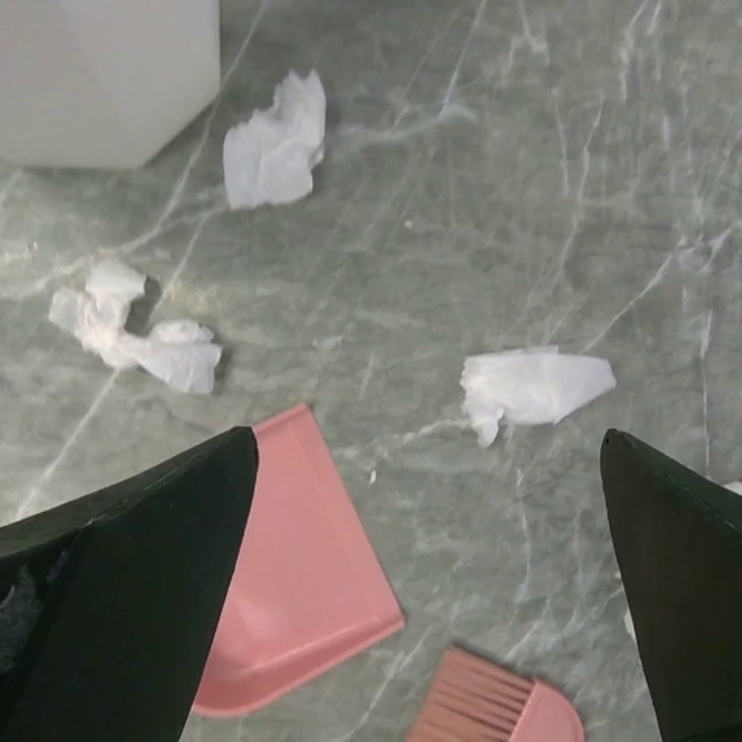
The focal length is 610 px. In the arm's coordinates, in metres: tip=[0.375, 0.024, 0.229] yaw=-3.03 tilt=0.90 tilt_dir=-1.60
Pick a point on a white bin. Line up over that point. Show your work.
White bin: at (56, 84)
Spot straight below the gripper: (381, 404)
Error right in the image ≈ -0.124 m
Error up in the image ≈ 0.124 m
Image right, in the arm's axes = (cos(yaw), sin(yaw)) = (cos(-3.03), sin(-3.03)) = (-0.994, -0.111)
Image up, in the arm's axes = (-sin(yaw), cos(yaw)) = (0.111, -0.994)
Move = error right * image right + error up * image up = -0.124 * (-0.994, -0.111) + 0.124 * (0.111, -0.994) = (0.137, -0.109) m
New position = tip + move = (0.375, 0.024) + (0.137, -0.109) = (0.512, -0.085) m
Length of the move = sqrt(0.137^2 + (-0.109)^2) = 0.175 m
Lined up before moving (within 0.02 m)? 0.175 >= 0.02, so no
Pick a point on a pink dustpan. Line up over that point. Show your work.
Pink dustpan: at (309, 599)
Spot straight below the gripper: (381, 404)
Error right in the image ≈ -0.042 m
Error up in the image ≈ -0.114 m
Image right, in the arm's axes = (cos(yaw), sin(yaw)) = (cos(-3.03), sin(-3.03)) = (-0.994, -0.111)
Image up, in the arm's axes = (-sin(yaw), cos(yaw)) = (0.111, -0.994)
Move = error right * image right + error up * image up = -0.042 * (-0.994, -0.111) + (-0.114) * (0.111, -0.994) = (0.029, 0.118) m
New position = tip + move = (0.375, 0.024) + (0.029, 0.118) = (0.404, 0.142) m
Length of the move = sqrt(0.029^2 + 0.118^2) = 0.122 m
Lined up before moving (within 0.02 m)? 0.122 >= 0.02, so no
